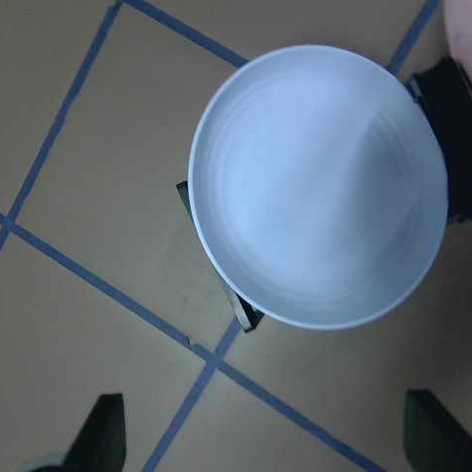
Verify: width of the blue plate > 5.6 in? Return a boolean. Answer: True
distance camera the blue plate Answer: About 14.3 in
